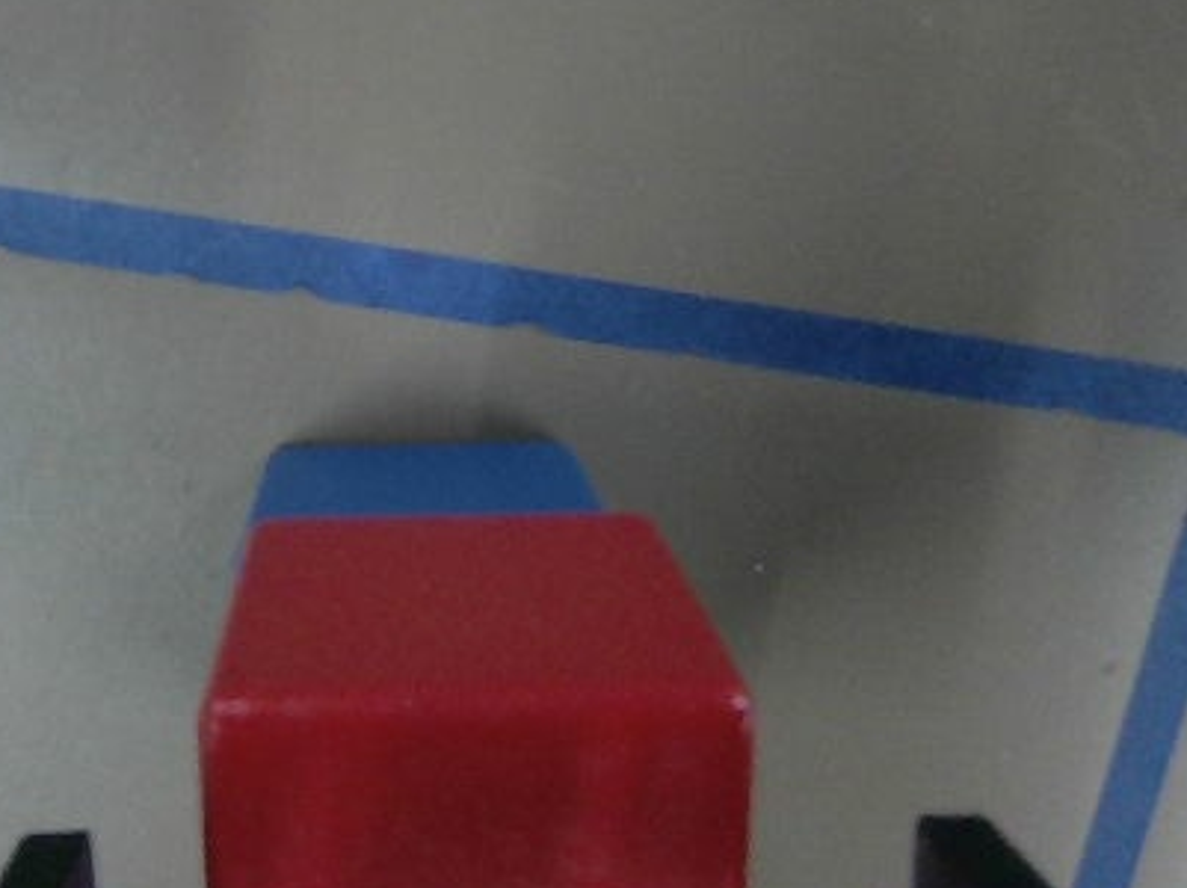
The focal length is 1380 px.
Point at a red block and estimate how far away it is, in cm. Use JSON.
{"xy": [478, 723], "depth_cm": 12.3}
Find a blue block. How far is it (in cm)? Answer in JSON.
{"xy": [489, 478], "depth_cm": 19.9}
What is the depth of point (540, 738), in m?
0.124
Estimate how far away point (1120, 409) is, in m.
0.218
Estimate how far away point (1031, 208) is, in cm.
21.0
